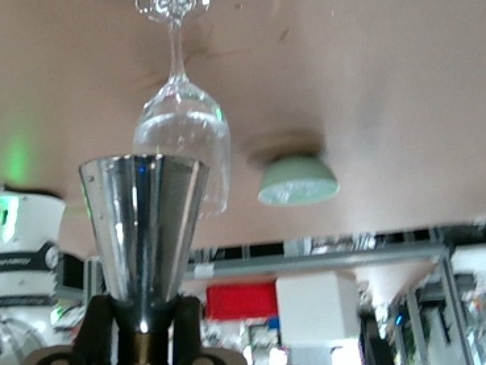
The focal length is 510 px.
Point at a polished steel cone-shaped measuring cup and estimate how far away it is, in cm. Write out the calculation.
Position in the image: (142, 199)
Edge pixels: (143, 156), (149, 331)
Span in the image = sqrt((149 - 143)^2 + (331 - 156)^2) = 175 px
True span ≈ 4.9 cm
Distance from the camera = focal length * true span / span in the image = 510 * 4.9 / 175 = 14.3 cm
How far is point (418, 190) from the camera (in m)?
1.089
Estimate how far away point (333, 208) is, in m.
1.201
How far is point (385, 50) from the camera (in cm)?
55.7
